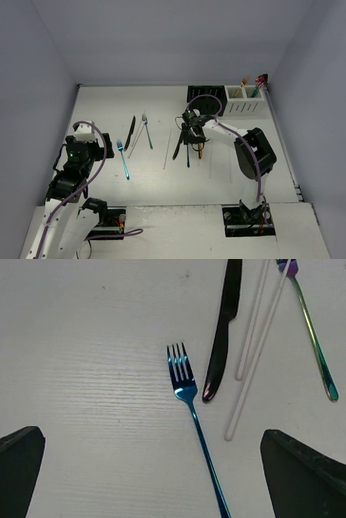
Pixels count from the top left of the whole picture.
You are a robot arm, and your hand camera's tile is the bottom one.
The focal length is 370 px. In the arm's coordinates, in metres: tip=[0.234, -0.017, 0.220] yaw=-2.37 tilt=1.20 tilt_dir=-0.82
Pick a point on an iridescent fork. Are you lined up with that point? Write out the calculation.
Iridescent fork: at (304, 312)
Going straight down, the gripper lands at: (151, 482)
Error right in the picture: about 0.166 m
Error up in the picture: about 0.183 m
Picture right, in the arm's axes = (cos(yaw), sin(yaw)) = (cos(-2.37), sin(-2.37)) = (-0.717, -0.697)
Picture up, in the arm's axes = (-sin(yaw), cos(yaw)) = (0.697, -0.717)
Move = error right * picture right + error up * picture up = 0.166 * (-0.717, -0.697) + 0.183 * (0.697, -0.717) = (0.009, -0.247) m
Goal = tip + move = (0.234, -0.017) + (0.009, -0.247) = (0.243, -0.264) m
Length of the move = sqrt(0.009^2 + (-0.247)^2) = 0.247 m
Lined up (within 0.02 m)? 0.247 >= 0.02, so no
